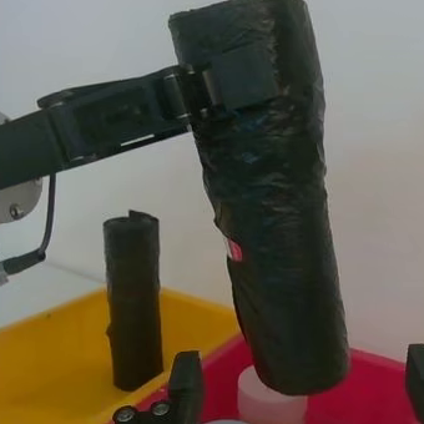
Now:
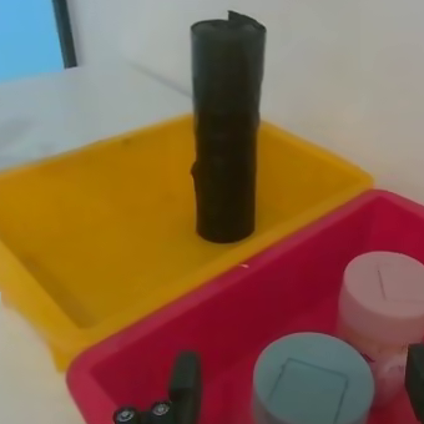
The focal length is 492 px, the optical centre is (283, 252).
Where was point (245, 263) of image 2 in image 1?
[162, 388]
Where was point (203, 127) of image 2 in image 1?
[117, 294]
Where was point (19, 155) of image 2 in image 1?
out of view
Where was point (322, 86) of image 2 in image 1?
[204, 256]
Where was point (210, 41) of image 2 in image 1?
[118, 232]
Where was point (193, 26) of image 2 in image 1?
[105, 223]
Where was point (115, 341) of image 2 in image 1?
out of view
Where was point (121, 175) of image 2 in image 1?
[44, 344]
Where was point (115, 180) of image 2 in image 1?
[39, 349]
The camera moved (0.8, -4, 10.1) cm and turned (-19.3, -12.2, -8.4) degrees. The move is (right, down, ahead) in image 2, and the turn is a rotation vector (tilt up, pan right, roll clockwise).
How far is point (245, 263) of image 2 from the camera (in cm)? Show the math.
Match in image 1: (162, 388)
Lens distortion: small
With the camera's turn undone = (162, 388) rotated by (19.3, 12.2, 8.4) degrees = (266, 207)
Parallax in y = 207 - 263 = -56 px
Pixels from centre = 207 - 252 = -45 px
Depth = (focal length * move down - pixels from centre * move ahead) / parallax = (492 * (-4) - (-45) * 10.1) / (-56) = (-1968 - (-454.5)) / (-56) = -1513.5 / (-56) = 27.0 cm
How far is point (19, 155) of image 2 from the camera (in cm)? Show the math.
Match in image 1: out of view, so can't triangulate
Depth ~ 47.9 cm
